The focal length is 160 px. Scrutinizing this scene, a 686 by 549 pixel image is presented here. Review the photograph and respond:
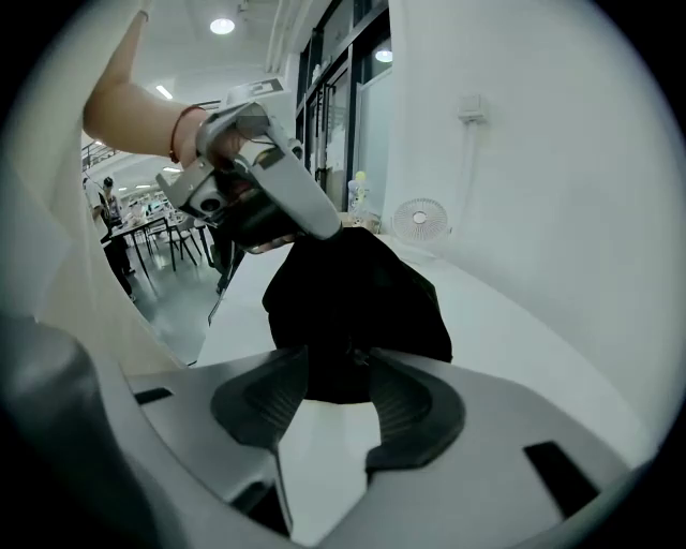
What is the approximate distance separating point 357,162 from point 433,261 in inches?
56.70

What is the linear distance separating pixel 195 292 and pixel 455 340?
218.6cm

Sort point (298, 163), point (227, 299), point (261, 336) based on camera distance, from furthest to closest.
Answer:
point (227, 299), point (261, 336), point (298, 163)

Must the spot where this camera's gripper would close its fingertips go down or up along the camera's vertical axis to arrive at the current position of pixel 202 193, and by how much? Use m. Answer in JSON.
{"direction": "up", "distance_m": 0.117}

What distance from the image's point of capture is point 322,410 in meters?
0.12

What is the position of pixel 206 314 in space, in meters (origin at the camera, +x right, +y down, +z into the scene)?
(-1.256, 0.403, 1.212)

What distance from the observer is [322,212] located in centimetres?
10.7

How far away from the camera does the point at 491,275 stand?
38.5 centimetres

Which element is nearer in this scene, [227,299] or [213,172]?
[213,172]

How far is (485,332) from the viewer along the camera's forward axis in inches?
8.05

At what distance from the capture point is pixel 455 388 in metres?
0.04

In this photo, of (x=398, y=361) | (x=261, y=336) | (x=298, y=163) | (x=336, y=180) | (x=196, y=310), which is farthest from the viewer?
(x=336, y=180)

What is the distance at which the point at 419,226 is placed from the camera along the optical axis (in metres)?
0.40

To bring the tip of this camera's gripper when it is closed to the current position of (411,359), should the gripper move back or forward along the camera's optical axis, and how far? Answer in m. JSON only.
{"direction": "back", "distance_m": 0.032}

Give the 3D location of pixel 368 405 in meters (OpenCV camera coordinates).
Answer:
(0.025, 0.130, 0.128)

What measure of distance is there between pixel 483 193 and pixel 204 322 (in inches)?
76.42

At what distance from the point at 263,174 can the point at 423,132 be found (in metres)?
0.71

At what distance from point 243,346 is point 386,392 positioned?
7.14 inches

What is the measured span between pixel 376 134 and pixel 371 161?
23.5 cm

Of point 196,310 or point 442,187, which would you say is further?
point 196,310

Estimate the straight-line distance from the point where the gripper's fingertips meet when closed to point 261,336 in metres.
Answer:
0.14

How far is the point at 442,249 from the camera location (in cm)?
53.7

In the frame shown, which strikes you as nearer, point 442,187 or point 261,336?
point 261,336

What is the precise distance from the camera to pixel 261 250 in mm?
152

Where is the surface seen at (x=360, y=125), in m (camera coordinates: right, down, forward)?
(0.181, -1.402, 1.242)

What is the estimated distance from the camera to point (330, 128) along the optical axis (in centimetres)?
169.2

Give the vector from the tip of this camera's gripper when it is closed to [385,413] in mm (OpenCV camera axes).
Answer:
(32, 30, -32)
